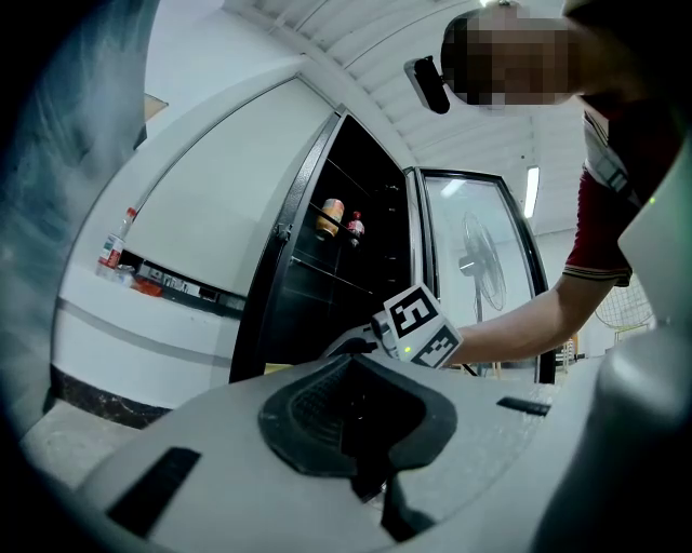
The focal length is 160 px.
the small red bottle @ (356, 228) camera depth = 52.2 centimetres
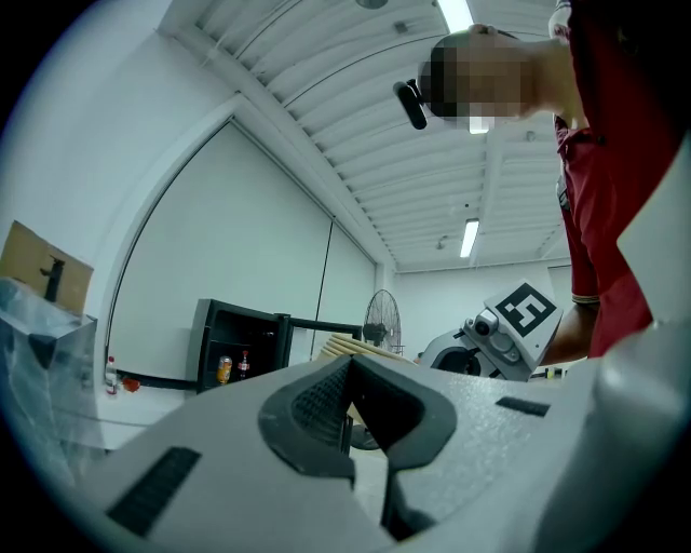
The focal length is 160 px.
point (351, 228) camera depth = 277.9 centimetres
